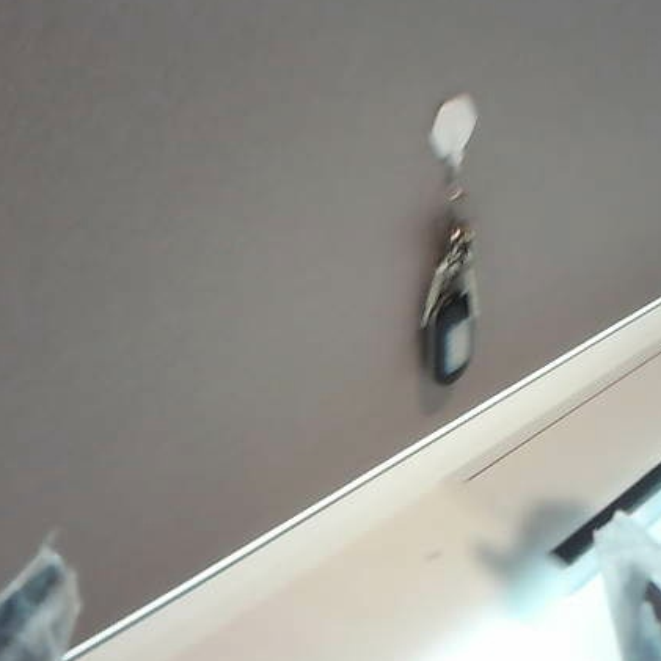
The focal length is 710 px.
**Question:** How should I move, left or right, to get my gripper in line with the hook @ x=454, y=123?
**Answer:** right

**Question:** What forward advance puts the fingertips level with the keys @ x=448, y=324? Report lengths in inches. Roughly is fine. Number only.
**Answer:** 13

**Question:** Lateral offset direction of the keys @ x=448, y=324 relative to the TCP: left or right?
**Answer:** right

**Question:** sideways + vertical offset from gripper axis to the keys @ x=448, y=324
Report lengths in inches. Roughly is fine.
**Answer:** right by 1, then down by 6

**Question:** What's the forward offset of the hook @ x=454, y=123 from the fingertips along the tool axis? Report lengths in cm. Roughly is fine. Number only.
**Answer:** 32

